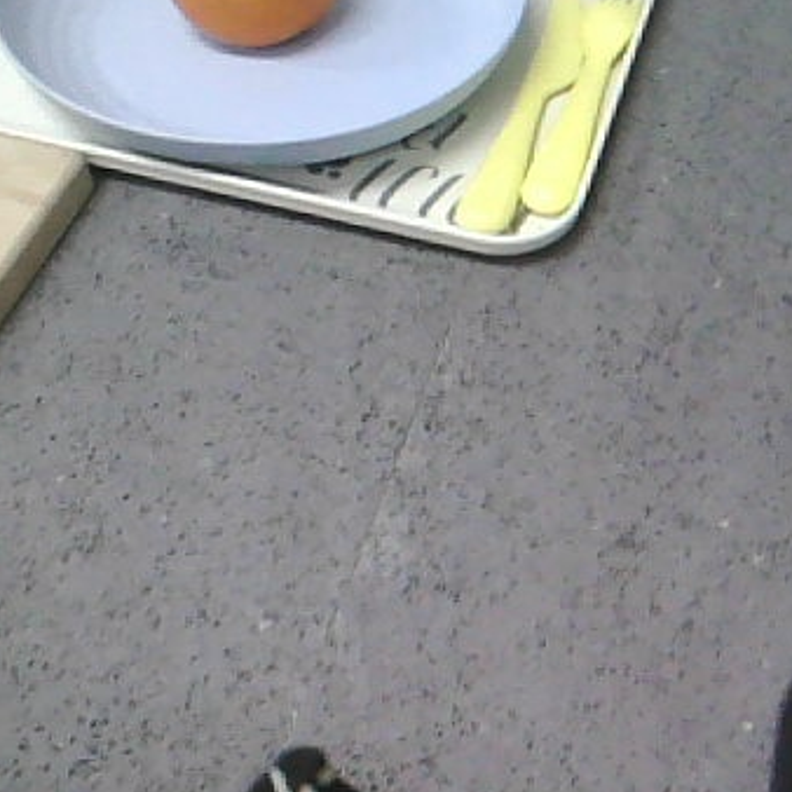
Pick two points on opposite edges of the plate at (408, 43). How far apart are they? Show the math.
Physical span: about 18.7 cm
Edge pixels: (22, 69), (490, 69)
Apparent span = 490 - 22 = 468 px
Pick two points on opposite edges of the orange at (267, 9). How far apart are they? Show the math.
Physical span: about 6.1 cm
Edge pixels: (181, 9), (329, 9)
Apparent span = 329 - 181 = 148 px
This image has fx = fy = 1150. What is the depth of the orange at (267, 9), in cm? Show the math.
Depth = focal length * physical span / apparent span = 1150 * 6.1 / 148 = 47.4 cm
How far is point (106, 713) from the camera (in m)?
0.343
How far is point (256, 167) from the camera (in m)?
0.467
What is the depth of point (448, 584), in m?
0.368
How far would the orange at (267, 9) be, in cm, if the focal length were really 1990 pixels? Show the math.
Depth = focal length * physical span / apparent span = 1990 * 6.1 / 148 = 82.0 cm
